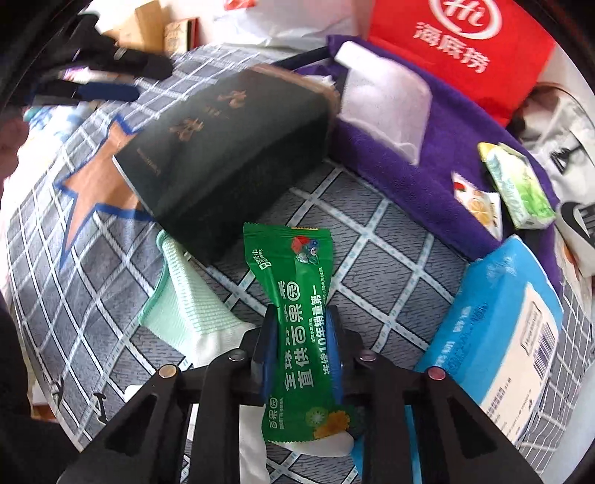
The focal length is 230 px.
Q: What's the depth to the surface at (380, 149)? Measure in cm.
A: 14.2 cm
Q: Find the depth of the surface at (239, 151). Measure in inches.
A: 4.1 in
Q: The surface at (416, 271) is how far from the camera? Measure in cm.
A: 14.9 cm
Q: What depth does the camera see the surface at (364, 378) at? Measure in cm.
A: 6.8 cm
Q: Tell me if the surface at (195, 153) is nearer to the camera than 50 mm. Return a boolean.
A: false
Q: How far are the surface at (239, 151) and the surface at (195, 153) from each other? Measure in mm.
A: 25 mm
